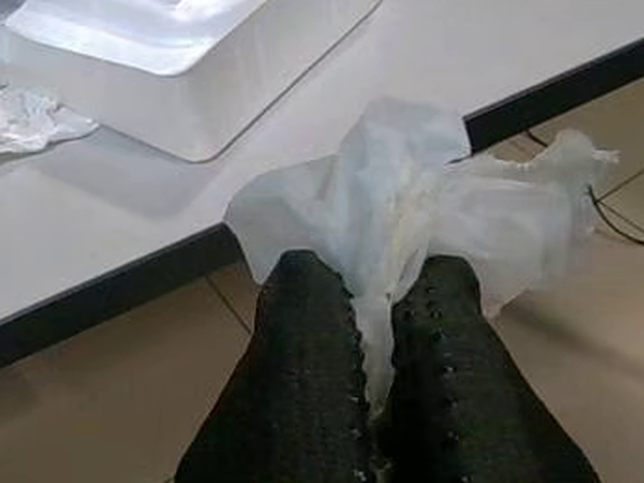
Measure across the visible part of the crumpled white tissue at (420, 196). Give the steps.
Real size ≈ 2.9 cm
Edge pixels: (360, 119), (503, 304)
Size in pixels = √((503 − 360)² + (304 − 119)²) = 234 px
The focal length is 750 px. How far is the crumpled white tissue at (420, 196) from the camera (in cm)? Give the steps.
Distance from the camera = focal length × real size / size in pixels = 750 × 2.9 / 234 = 9.3 cm
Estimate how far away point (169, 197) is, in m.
0.213
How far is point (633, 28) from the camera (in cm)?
23.6
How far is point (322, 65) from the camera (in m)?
0.247
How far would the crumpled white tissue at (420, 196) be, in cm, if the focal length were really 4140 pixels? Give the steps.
Distance from the camera = focal length × real size / size in pixels = 4140 × 2.9 / 234 = 51.3 cm
